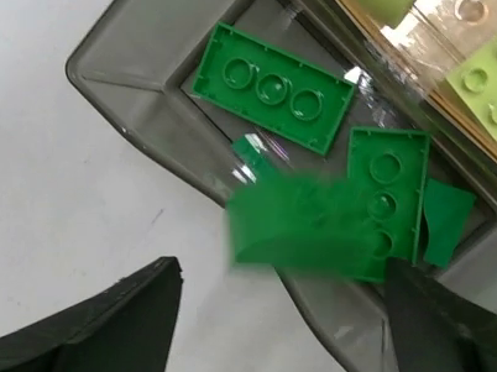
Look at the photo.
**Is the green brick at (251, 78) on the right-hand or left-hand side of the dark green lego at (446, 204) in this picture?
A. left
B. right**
A

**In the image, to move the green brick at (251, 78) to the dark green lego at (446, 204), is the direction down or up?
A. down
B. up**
A

